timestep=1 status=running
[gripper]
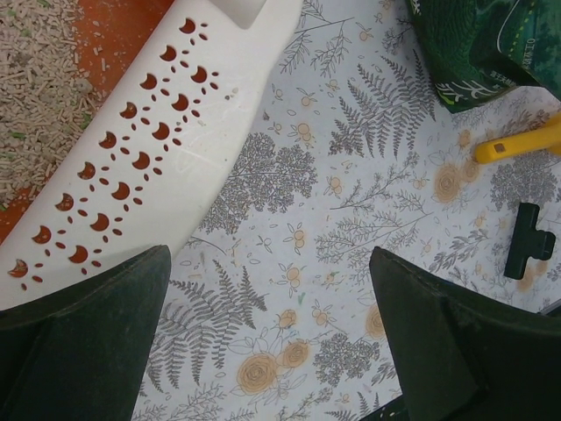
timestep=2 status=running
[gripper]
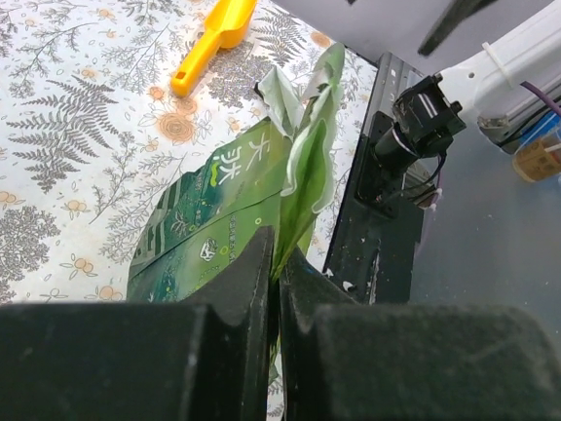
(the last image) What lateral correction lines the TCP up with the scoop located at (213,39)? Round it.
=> Left: 9 centimetres
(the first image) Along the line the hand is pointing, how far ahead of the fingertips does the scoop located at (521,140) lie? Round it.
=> Around 23 centimetres
